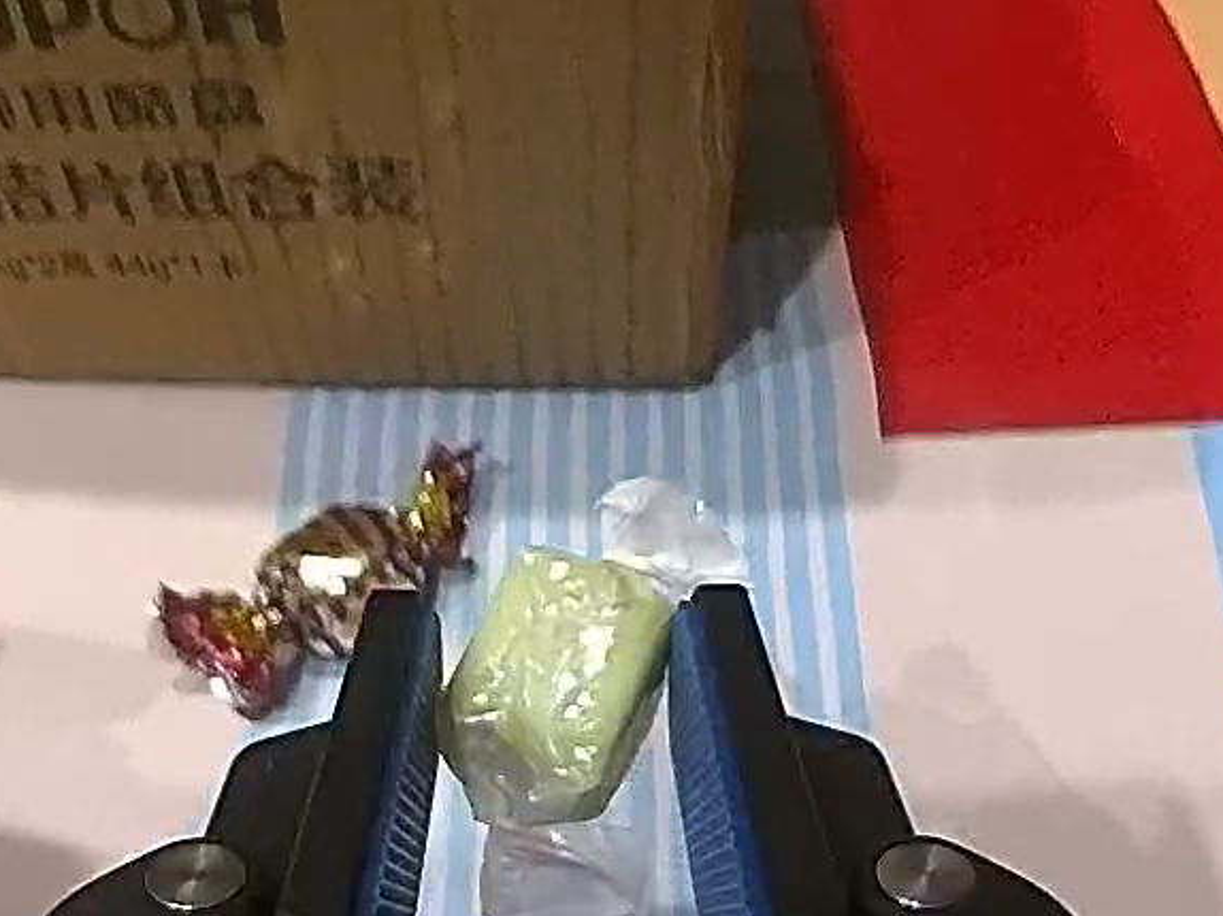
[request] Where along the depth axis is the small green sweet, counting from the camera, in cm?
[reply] 11.7 centimeters
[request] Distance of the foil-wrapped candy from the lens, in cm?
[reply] 19.9 centimeters
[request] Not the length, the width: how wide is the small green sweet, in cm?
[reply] 1.9 centimeters
